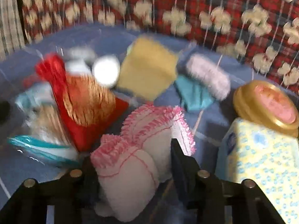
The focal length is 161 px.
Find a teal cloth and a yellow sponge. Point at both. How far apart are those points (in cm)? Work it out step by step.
Teal cloth: pixel (194, 94), depth ~ 21.0 cm
Yellow sponge: pixel (147, 70), depth ~ 17.7 cm
Gap across the image ~ 7.1 cm
Depth gap = 21.0 - 17.7 = 3.3 cm
Straight-line distance = sqrt(gap across the image**2 + depth gap**2) = sqrt(7.1**2 + 3.3**2) = 7.8 cm
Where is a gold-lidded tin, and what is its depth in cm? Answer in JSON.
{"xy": [267, 104], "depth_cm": 15.4}
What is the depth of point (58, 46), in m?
0.334
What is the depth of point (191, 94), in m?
0.212
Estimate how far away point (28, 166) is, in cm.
13.0
